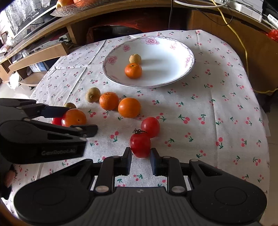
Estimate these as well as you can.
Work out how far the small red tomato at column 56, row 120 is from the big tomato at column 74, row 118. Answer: Roughly 4.0 cm.
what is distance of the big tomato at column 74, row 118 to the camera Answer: It's about 17.9 cm away.
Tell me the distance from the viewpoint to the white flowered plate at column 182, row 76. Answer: Roughly 18.8 cm from the viewpoint.
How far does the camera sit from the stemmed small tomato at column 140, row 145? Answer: It's roughly 14.1 cm from the lens.
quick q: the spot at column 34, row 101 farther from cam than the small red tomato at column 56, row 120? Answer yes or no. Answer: No
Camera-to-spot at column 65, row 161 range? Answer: 18.4 cm from the camera.
